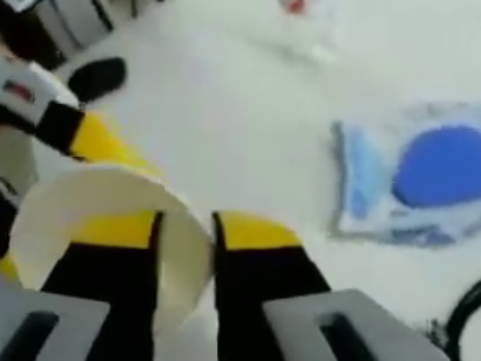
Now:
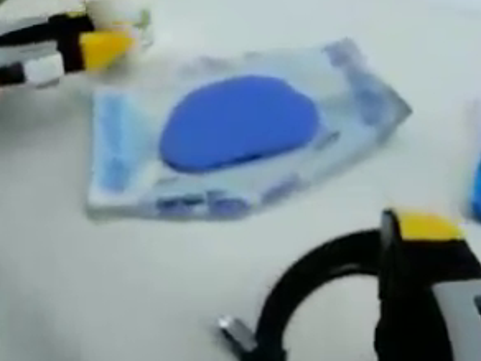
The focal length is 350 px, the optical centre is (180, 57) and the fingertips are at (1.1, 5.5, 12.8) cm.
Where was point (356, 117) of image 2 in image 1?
out of view
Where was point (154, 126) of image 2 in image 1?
[387, 163]
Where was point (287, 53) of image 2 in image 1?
out of view
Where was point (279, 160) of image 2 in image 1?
[475, 205]
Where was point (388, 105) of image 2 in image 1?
out of view
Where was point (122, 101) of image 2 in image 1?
[362, 137]
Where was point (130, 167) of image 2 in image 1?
[370, 198]
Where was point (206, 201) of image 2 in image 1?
[426, 233]
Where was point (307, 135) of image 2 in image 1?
out of view
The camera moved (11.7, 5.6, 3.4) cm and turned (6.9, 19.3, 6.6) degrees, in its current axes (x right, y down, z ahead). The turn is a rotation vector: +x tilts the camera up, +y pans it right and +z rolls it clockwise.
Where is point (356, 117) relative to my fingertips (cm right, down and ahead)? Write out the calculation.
Match in image 1: out of view, so can't triangulate
Depth by eye: about 20.7 cm
Right of the camera: about 11.5 cm
Down from the camera: about 4.0 cm
Offset = (right, down, depth) - fingertips = (11.5, 4.0, 20.7) - (1.1, 5.5, 12.8) = (10.4, -1.5, 7.9) cm
Between the fingers? no
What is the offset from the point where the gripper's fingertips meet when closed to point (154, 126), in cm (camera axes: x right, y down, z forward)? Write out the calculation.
Match in image 1: (387, 163)
Lens distortion: too large to triangulate
Depth by eye: about 25.4 cm
Right of the camera = (x - centre x) * depth / focal length = (154 - 180) * 25.4 / 350 = -1.9 cm
Down from the camera = (y - centre y) * depth / focal length = (126 - 57) * 25.4 / 350 = 5.0 cm
Offset = (right, down, depth) - fingertips = (-1.9, 5.0, 25.4) - (1.1, 5.5, 12.8) = (-3.0, -0.5, 12.6) cm
Between the fingers? no
